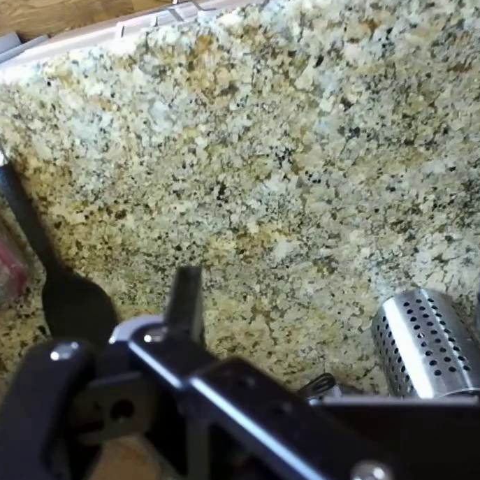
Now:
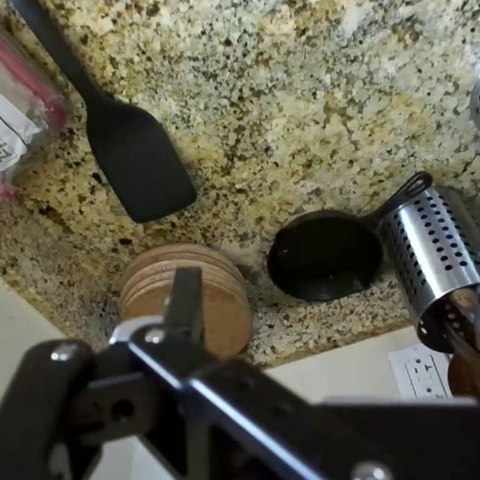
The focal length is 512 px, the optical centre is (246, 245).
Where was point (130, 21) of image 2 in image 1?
[100, 219]
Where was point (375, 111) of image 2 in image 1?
[294, 318]
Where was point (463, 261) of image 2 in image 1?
hidden
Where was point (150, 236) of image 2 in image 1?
hidden
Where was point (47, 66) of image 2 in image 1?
[19, 238]
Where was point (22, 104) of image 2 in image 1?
out of view
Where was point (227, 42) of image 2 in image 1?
[178, 247]
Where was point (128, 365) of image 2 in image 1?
on the gripper
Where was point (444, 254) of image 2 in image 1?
hidden
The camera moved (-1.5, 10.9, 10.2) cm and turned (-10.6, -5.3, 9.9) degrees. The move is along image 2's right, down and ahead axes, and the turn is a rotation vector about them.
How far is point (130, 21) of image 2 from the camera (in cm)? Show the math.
Match in image 1: (100, 219)
Lens distortion: small
Corrected for the turn = (100, 219) rotated by (10.6, 5.3, -9.9) degrees = (137, 146)
Parallax in y = 146 - 21 = 125 px
Pixels from centre = 146 - 245 = -99 px
Depth = (focal length * move down - pixels from centre * move ahead) / parallax = (512 * 10.9 - (-99) * 10.2) / 125 = (5580.8 - (-1009.8)) / 125 = 6590.6 / 125 = 52.7 cm
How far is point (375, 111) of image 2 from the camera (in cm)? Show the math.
Match in image 1: (294, 318)
Lens distortion: small
Corrected for the turn = (294, 318) rotated by (10.6, 5.3, -9.9) degrees = (345, 210)
Parallax in y = 210 - 111 = 99 px
Pixels from centre = 210 - 245 = -35 px
Depth = (focal length * move down - pixels from centre * move ahead) / parallax = (512 * 10.9 - (-35) * 10.2) / 99 = (5580.8 - (-357)) / 99 = 5937.8 / 99 = 60.0 cm
